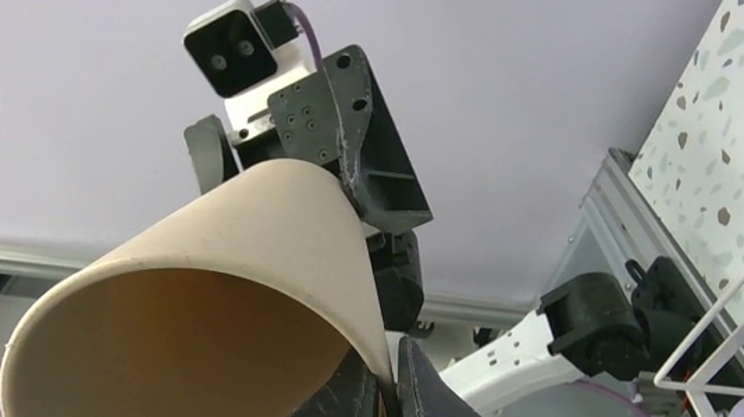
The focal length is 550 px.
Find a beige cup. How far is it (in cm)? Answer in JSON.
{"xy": [206, 327], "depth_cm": 17.0}
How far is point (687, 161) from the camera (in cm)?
57.8
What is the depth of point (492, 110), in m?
0.673
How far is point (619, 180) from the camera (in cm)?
69.5
